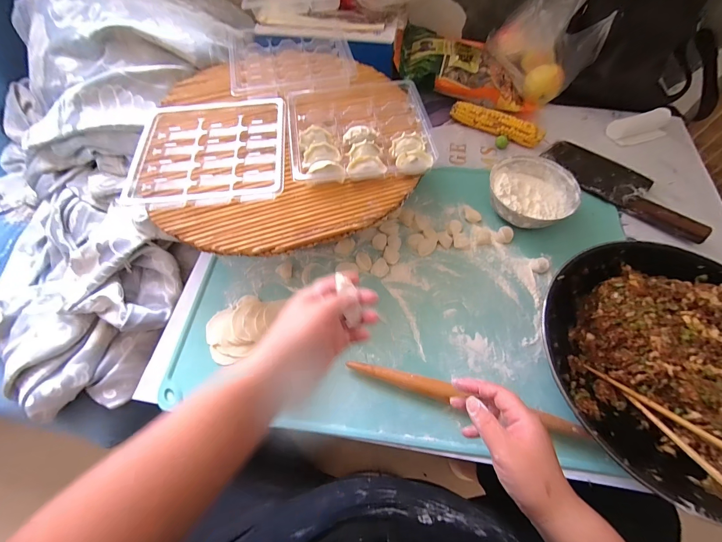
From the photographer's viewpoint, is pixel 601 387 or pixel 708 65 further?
pixel 708 65

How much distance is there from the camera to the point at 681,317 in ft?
1.328

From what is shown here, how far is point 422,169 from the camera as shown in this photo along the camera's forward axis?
1.473 feet

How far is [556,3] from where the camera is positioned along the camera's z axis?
2.113 feet

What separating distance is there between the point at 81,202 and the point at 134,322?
1.038 feet

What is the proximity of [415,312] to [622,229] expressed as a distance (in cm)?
40.7

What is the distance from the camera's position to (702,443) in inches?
14.48

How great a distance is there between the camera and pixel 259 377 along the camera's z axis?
0.836 ft

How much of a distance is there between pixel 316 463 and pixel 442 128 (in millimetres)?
856

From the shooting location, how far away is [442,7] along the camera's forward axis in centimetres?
76.1

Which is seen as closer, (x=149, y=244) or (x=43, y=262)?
(x=149, y=244)

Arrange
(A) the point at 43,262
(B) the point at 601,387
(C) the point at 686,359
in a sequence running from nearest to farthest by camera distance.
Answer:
(C) the point at 686,359, (B) the point at 601,387, (A) the point at 43,262

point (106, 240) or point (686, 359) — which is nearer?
point (686, 359)

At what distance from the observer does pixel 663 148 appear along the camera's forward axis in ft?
2.241

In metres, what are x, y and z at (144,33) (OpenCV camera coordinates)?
(-0.377, -0.414, 0.555)

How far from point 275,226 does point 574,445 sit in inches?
19.11

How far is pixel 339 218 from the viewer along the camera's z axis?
1.396 ft

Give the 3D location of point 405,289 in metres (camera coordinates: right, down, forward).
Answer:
(0.071, 0.030, 0.507)

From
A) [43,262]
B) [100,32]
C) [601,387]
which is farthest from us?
[43,262]

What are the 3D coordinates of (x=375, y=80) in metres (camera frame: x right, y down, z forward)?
(0.025, -0.339, 0.567)

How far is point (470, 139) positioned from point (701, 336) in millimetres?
497

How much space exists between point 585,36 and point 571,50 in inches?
1.09

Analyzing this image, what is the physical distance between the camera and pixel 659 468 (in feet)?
1.213
